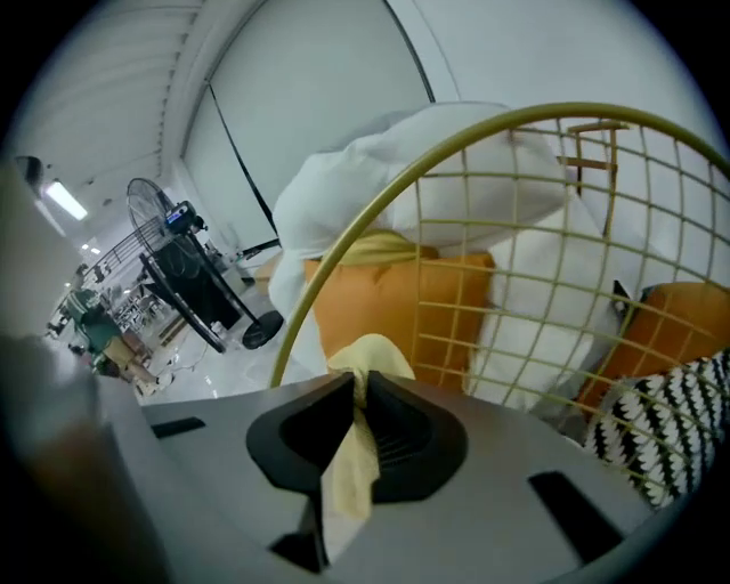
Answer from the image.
nearest to cam (the spot at pixel (293, 138)|the spot at pixel (242, 219)):
The spot at pixel (293, 138)
farther of the spot at pixel (278, 147) and the spot at pixel (329, 211):
The spot at pixel (278, 147)
closer: the spot at pixel (216, 230) or the spot at pixel (225, 172):
The spot at pixel (225, 172)
the spot at pixel (240, 163) depth from viewpoint:
1.3 m
